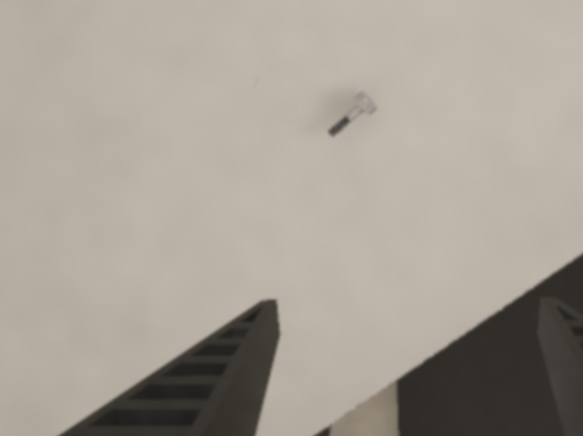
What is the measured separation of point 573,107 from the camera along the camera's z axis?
35.3 cm

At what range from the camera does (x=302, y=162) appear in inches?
15.38

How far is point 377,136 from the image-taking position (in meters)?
0.378

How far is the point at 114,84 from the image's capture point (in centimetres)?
39.0

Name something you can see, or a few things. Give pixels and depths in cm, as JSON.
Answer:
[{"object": "bolt", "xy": [353, 113], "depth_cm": 36.5}]

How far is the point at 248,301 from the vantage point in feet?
1.415

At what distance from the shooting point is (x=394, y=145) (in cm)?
37.8

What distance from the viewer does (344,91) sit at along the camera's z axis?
0.371 metres
